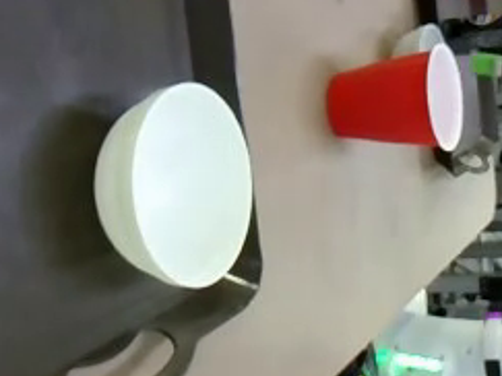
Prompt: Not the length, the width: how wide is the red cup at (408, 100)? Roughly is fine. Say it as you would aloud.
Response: seventy-four millimetres

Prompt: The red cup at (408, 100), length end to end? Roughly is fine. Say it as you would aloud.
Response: one hundred twenty-three millimetres

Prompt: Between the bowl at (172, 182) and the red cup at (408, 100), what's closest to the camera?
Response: the bowl

